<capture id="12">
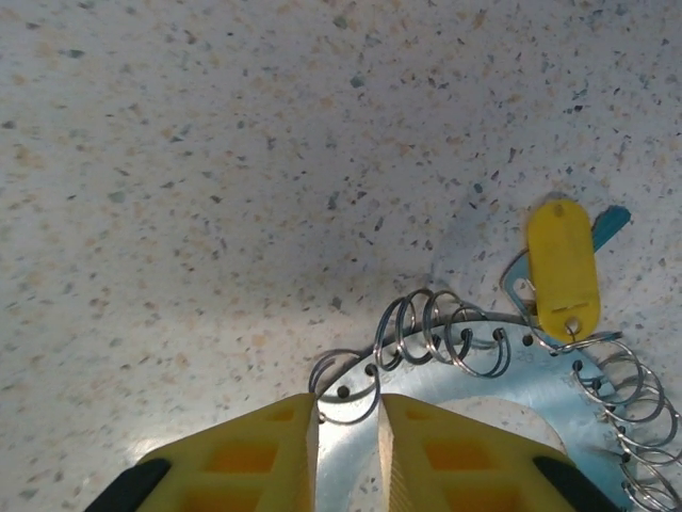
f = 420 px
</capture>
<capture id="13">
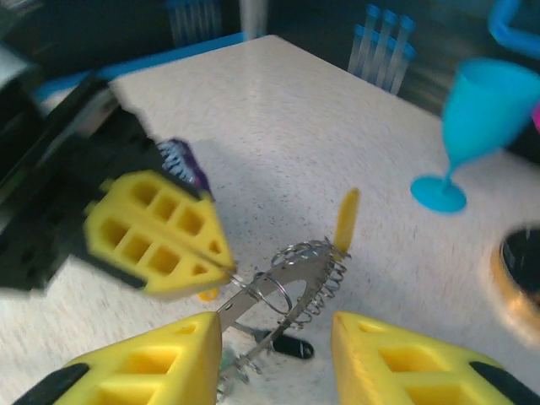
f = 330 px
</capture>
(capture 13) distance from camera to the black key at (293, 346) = 0.305 meters
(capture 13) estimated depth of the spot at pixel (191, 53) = 0.762 meters
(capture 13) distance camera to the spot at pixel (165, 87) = 0.633 meters
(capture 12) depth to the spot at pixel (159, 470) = 0.061 meters
